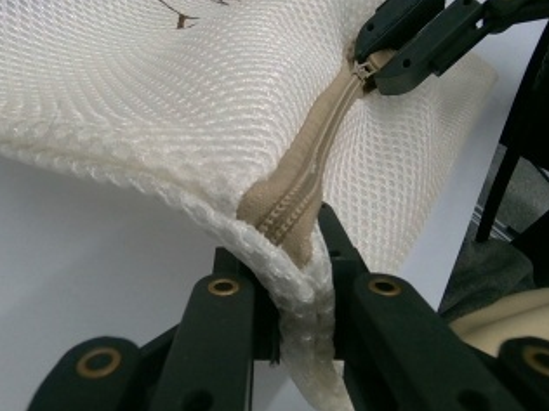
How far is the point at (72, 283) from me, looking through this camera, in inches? 4 inches.
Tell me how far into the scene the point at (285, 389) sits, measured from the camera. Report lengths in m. 0.11 meters.
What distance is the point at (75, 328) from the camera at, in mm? 101 millimeters.
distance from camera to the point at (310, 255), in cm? 8 centimeters.
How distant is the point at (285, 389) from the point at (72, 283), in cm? 7 centimeters.
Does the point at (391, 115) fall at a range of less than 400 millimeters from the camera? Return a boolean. True
